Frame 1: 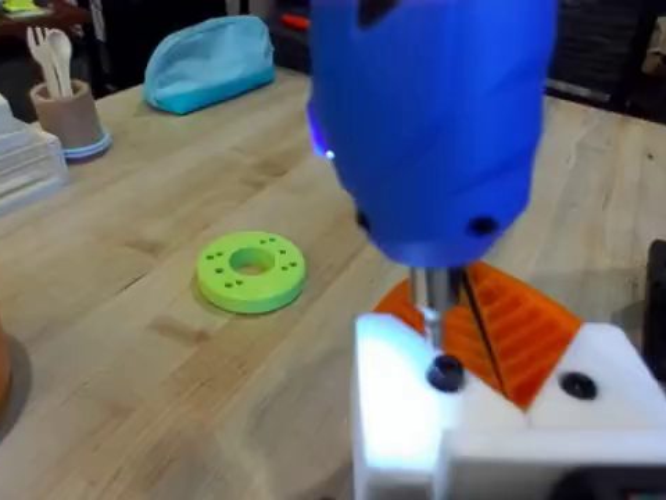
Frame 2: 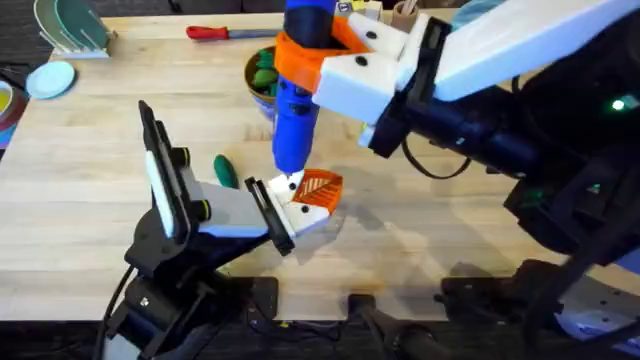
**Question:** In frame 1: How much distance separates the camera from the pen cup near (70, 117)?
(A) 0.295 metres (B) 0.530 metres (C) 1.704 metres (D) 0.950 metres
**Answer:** B

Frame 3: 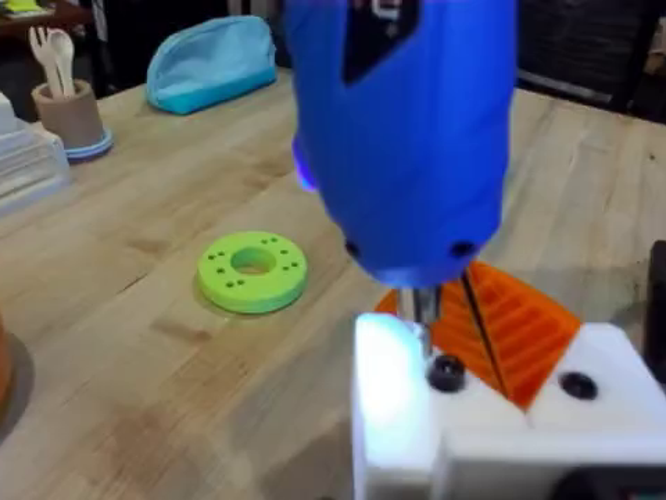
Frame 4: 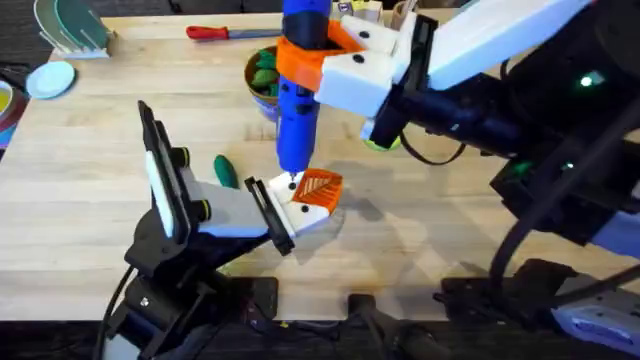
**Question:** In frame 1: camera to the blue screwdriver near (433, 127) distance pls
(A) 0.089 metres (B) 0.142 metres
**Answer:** A

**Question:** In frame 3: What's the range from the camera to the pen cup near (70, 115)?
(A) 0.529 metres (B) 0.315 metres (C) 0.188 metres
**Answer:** A

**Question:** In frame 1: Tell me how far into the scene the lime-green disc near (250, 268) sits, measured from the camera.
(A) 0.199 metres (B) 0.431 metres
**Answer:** B

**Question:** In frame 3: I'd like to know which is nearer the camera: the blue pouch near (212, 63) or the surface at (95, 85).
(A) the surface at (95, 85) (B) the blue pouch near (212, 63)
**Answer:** B

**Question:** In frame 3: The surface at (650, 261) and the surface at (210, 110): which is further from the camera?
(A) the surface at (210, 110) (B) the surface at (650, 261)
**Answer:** A

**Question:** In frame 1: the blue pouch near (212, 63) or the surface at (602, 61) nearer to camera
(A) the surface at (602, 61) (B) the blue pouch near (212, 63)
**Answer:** B

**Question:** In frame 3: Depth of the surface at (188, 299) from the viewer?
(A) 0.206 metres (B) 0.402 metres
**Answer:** B

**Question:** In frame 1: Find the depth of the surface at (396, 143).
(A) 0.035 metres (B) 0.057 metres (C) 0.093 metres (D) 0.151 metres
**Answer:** C

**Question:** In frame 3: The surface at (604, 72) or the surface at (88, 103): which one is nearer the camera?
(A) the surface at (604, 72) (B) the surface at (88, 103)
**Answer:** B

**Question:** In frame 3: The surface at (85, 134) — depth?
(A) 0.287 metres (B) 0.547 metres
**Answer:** B

